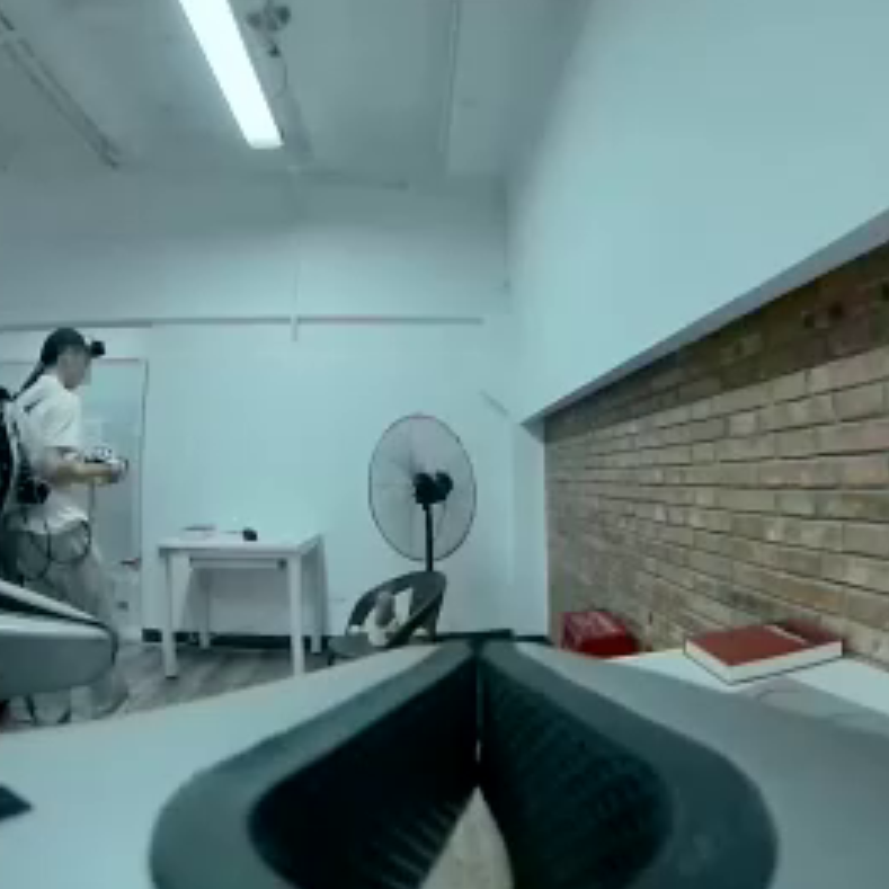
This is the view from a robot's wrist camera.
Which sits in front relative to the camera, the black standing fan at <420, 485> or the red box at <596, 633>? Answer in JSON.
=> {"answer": "red box"}
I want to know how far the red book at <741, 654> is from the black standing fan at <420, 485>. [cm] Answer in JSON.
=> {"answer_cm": 196.0}
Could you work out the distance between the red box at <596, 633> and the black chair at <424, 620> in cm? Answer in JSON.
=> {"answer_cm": 68.0}
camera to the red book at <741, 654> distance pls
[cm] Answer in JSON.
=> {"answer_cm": 74.7}
